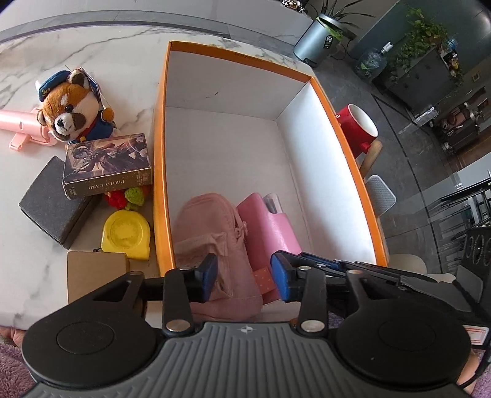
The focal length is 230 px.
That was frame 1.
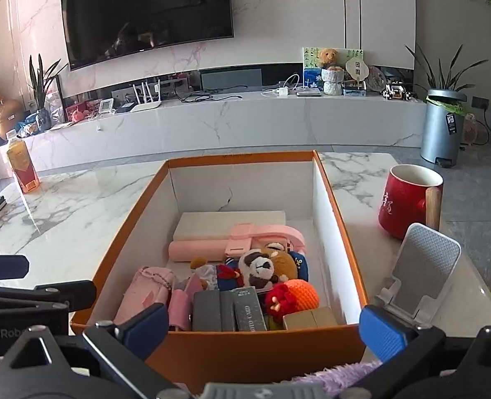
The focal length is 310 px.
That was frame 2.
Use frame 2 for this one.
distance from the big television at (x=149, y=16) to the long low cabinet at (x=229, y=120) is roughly 35 inches
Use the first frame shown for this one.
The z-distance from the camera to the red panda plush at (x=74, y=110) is 6 inches.
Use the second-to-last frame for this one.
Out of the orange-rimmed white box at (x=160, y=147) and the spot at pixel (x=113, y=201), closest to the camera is the orange-rimmed white box at (x=160, y=147).
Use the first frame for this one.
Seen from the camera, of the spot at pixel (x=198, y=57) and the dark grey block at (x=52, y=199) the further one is the spot at pixel (x=198, y=57).
